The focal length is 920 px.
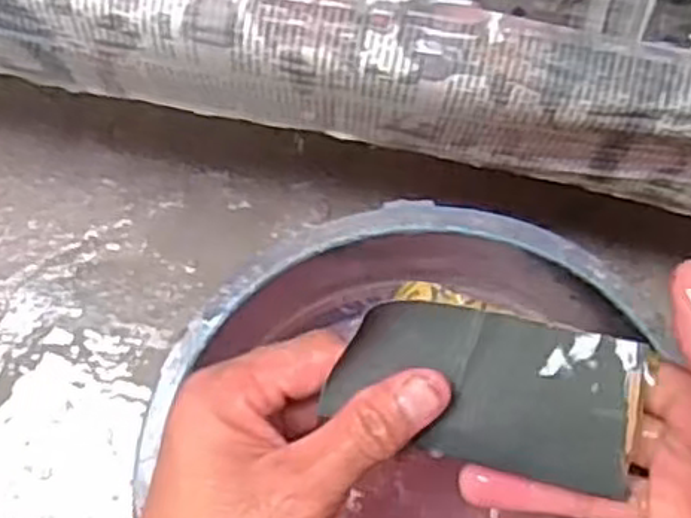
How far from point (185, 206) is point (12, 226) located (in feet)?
0.437

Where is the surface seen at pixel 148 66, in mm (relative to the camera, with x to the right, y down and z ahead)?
(-96, -94, 446)

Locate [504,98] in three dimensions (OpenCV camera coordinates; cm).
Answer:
(7.0, -7.1, 41.0)

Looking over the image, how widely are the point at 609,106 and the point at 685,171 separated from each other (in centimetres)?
7.6

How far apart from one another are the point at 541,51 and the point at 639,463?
0.176 meters

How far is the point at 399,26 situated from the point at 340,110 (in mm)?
68

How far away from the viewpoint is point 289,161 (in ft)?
2.330

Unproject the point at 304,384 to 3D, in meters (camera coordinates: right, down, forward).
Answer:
(-0.015, 0.047, 0.345)

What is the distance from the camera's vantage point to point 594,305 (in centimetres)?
47.0

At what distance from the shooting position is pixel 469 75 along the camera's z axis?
0.402 meters

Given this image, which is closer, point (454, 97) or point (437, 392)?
point (437, 392)

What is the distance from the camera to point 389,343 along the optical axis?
0.345 meters

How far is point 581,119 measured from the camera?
41.2 cm

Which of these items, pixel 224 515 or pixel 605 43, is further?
pixel 605 43

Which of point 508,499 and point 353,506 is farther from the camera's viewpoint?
point 353,506

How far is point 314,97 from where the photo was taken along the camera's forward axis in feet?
1.451

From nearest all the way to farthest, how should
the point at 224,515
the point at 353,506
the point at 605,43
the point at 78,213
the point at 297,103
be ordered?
the point at 224,515
the point at 605,43
the point at 297,103
the point at 353,506
the point at 78,213

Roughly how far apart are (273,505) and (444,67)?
199 mm

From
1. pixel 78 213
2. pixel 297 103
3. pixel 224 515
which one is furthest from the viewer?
pixel 78 213

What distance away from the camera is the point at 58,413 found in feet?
2.213

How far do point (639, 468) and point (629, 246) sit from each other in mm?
332

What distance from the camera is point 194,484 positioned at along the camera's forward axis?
321 mm

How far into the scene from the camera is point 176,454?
32.9 centimetres
